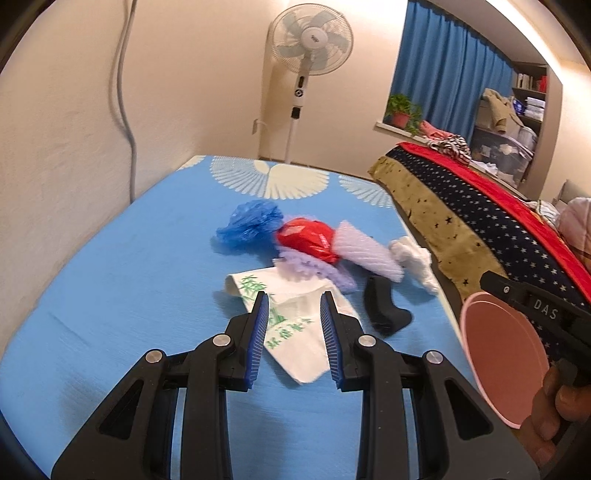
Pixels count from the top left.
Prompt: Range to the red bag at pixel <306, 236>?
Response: 9.0 inches

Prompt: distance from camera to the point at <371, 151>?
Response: 57.5 inches

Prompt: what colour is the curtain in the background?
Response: the curtain is blue.

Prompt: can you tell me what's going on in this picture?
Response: a black two-fingered gripper is pointed at a covered table with a small pile of crumpled bags, cloths and a dark sock-like item, in a room with a fan and a bed.

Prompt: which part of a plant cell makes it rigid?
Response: the cell wall

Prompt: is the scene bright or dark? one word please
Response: bright

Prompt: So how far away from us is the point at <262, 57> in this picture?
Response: 33.8 inches

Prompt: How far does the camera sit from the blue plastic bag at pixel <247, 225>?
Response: 9.9 inches

